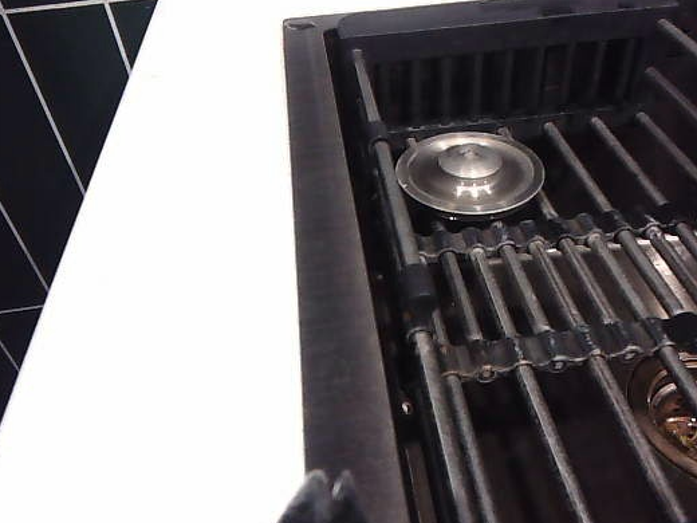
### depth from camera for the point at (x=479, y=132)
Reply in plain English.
In this image, the depth of the point at (x=479, y=132) is roughly 40.9 centimeters.

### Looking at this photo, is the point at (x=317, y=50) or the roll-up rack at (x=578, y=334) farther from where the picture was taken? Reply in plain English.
Of the point at (x=317, y=50) and the roll-up rack at (x=578, y=334), the more distant from the viewpoint is the point at (x=317, y=50).

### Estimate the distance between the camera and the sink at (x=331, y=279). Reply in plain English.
Relative to the camera, the sink at (x=331, y=279) sits at a depth of 20.7 centimeters.

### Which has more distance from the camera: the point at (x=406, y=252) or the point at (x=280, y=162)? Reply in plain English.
From the camera's viewpoint, the farther of the point at (x=280, y=162) and the point at (x=406, y=252) is the point at (x=280, y=162).

